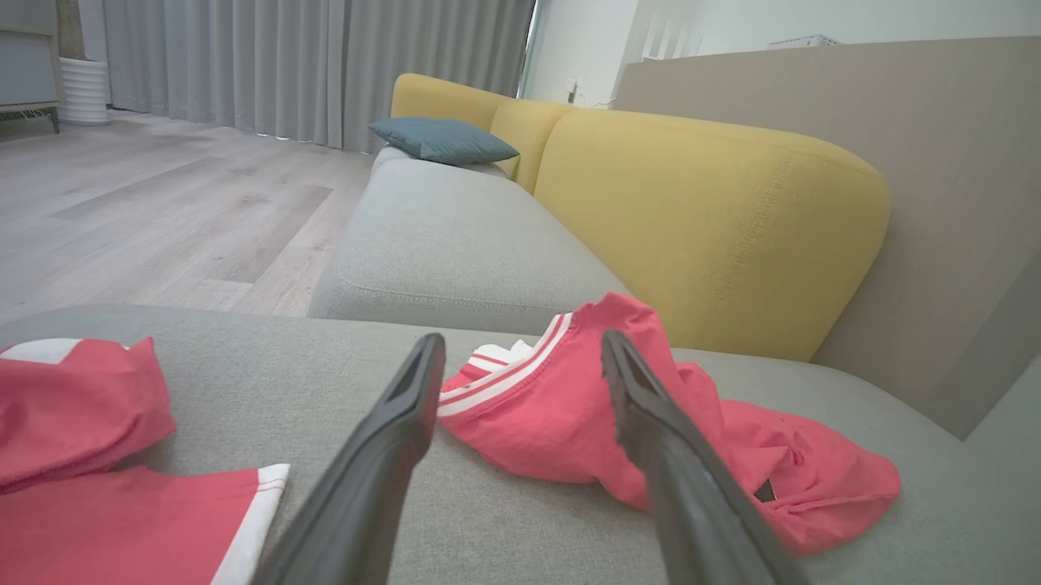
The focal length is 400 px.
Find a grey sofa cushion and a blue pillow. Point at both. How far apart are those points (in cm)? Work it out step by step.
Grey sofa cushion: at (457, 257), depth ≈ 65.8 cm
Blue pillow: at (442, 140), depth ≈ 153.9 cm
Offset across the image ≈ 60.5 cm
Depth offset = 153.9 - 65.8 = 88.1 cm
Distance = sqrt(offset across the image^2 + depth offset^2) = sqrt(60.5^2 + 88.1^2) = 106.9 cm
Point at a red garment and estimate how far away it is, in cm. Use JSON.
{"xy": [525, 399], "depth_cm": 26.8}
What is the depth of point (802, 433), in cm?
35.9
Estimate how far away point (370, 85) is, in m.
3.123
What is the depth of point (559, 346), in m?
0.283
